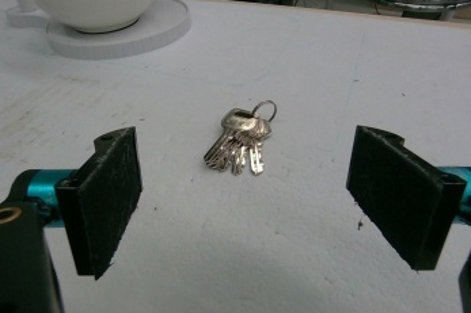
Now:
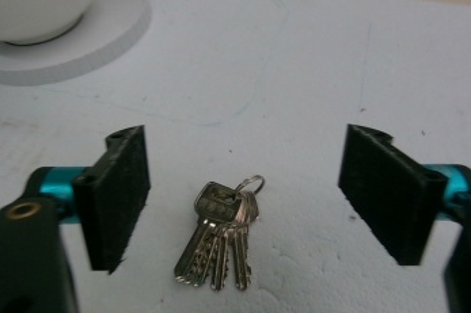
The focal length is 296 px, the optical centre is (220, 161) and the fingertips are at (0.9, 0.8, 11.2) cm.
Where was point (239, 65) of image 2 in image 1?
[259, 53]
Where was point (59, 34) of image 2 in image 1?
[119, 28]
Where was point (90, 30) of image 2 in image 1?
[143, 27]
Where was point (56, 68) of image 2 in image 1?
[117, 46]
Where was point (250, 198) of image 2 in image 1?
[264, 123]
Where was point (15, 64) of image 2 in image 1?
[84, 43]
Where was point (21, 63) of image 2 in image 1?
[88, 42]
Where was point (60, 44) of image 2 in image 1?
[119, 34]
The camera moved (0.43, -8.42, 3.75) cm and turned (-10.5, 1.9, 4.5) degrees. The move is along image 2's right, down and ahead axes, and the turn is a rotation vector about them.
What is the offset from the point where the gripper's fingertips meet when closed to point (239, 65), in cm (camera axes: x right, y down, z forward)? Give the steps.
Same point in image 1: (259, 53)
Lens distortion: small
With the camera's turn undone = (259, 53) rotated by (10.5, -1.9, -4.5) degrees = (241, -16)
Shift in y = -16 - 65 = -81 px
Pixels from centre = -16 - 161 = -177 px
Depth = (focal length * move down - pixels from centre * move ahead) / shift = (296 * (-8.42) - (-177) * 3.75) / (-81) = (-2492.32 - (-663.75)) / (-81) = -1828.57 / (-81) = 22.6 cm
Right of the camera = (x - centre x) * depth / focal length = (239 - 220) * 22.6 / 296 = 1.5 cm
Down from the camera = (y - centre y) * depth / focal length = (65 - 161) * 22.6 / 296 = -7.3 cm
Offset = (right, down, depth) - fingertips = (1.5, -7.3, 22.6) - (0.9, 0.8, 11.2) = (0.6, -8.1, 11.4) cm
Is that point where the fingertips would close? no
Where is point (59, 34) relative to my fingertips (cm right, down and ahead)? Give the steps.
Same point in image 1: (119, 28)
Lens distortion: small
With the camera's turn undone = (119, 28) rotated by (10.5, -1.9, -4.5) degrees = (83, -36)
Shift in y = -36 - 34 = -70 px
Pixels from centre = -36 - 161 = -197 px
Depth = (focal length * move down - pixels from centre * move ahead) / shift = (296 * (-8.42) - (-197) * 3.75) / (-70) = (-2492.32 - (-738.75)) / (-70) = -1753.57 / (-70) = 25.1 cm
Right of the camera ~ -13.9 cm
Down from the camera ~ -10.9 cm
Offset = (right, down, depth) - fingertips = (-13.9, -10.9, 25.1) - (0.9, 0.8, 11.2) = (-14.8, -11.7, 13.9) cm
Is that point where the fingertips would close? no
